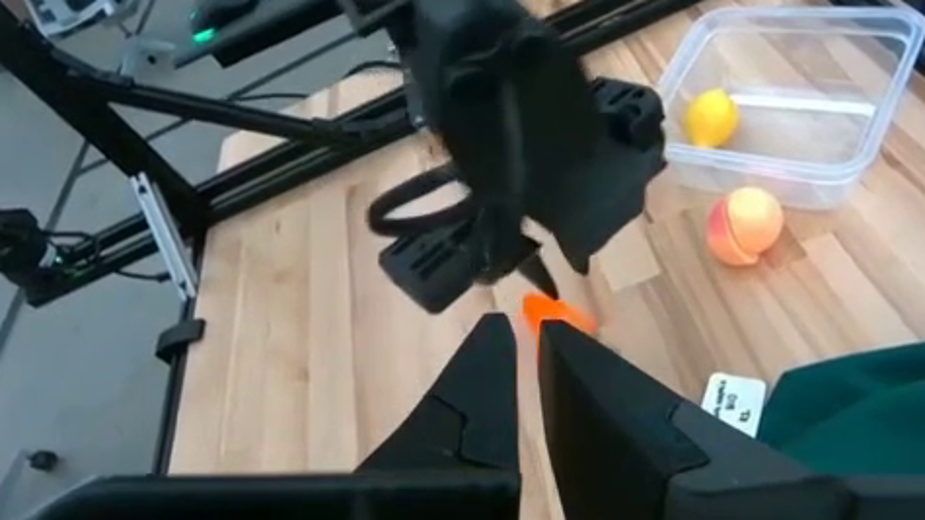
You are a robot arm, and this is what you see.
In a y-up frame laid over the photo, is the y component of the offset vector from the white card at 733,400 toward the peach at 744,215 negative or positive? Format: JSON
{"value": "positive"}
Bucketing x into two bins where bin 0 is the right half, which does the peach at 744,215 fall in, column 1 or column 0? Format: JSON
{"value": "column 0"}
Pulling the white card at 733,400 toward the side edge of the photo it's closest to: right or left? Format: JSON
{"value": "right"}
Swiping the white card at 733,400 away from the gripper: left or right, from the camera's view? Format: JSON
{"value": "right"}
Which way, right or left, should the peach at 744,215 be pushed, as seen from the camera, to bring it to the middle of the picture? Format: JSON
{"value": "left"}
